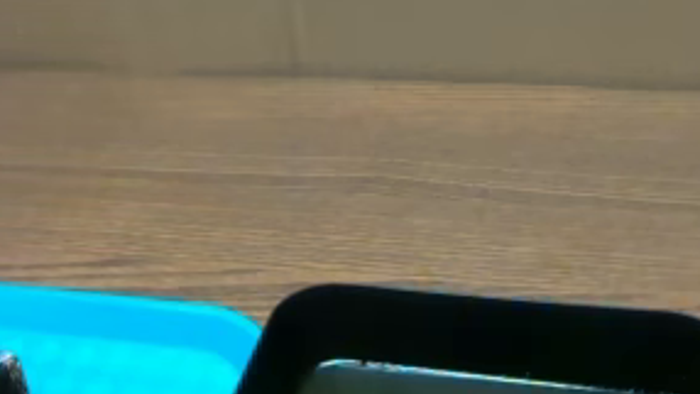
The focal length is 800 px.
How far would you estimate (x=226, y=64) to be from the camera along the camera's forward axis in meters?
0.67

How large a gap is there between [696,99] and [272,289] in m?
0.36

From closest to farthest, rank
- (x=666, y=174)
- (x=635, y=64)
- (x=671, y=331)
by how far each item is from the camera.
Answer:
(x=671, y=331) < (x=666, y=174) < (x=635, y=64)

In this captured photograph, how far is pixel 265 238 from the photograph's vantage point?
45.9cm

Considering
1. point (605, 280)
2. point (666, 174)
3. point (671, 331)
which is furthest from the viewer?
point (666, 174)

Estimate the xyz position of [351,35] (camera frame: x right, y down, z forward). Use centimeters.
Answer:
(0.2, -13.0, 63.2)

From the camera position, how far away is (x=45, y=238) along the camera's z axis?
1.553 feet

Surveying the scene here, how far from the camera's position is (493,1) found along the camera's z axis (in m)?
0.59

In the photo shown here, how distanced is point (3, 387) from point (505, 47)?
0.56 meters

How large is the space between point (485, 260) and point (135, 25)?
38.8 centimetres

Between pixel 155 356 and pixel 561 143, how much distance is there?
302mm

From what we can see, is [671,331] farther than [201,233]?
No

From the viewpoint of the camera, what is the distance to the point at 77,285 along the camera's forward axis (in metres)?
0.43

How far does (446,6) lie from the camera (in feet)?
1.98

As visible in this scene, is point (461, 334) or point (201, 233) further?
point (201, 233)

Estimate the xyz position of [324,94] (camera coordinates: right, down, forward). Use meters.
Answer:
(-0.019, -0.082, 0.624)

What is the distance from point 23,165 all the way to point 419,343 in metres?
0.33

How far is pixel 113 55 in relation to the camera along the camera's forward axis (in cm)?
68.5

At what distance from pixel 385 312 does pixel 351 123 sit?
254 mm

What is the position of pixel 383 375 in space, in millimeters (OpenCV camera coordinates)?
(15, 77, 357)

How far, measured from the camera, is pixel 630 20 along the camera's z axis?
58.2 cm

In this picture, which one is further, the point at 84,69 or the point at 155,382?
the point at 84,69

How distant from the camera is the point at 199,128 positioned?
0.58 meters
